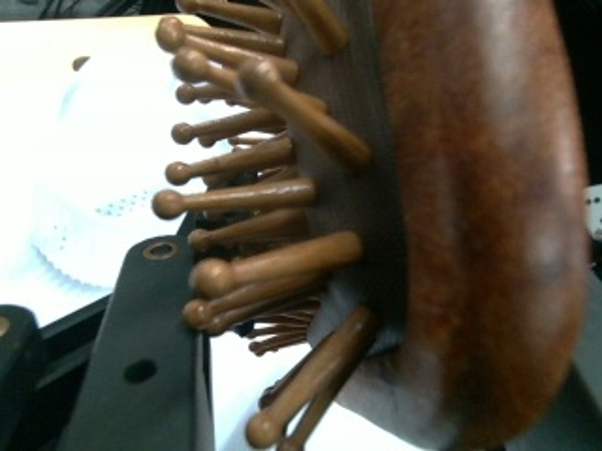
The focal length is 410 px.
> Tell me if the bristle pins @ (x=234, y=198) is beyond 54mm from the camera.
yep
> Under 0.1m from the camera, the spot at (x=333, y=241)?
yep
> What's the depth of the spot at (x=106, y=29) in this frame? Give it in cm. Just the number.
49.6
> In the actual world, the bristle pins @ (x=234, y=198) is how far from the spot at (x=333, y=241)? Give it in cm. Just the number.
2.2
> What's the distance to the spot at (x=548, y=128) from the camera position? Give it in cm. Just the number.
4.5
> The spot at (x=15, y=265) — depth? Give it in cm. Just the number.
27.2
